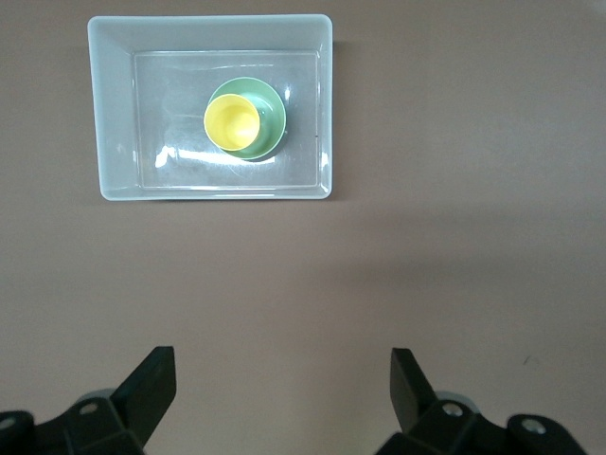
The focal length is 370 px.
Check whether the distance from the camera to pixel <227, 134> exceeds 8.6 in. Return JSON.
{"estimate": true}
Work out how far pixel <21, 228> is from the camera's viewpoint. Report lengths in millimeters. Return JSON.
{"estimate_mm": 609}
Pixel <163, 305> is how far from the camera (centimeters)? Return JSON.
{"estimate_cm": 62.8}
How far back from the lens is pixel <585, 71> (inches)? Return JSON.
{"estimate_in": 22.9}
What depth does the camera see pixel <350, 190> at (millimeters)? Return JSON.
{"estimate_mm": 605}
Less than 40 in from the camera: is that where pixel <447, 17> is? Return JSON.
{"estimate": true}
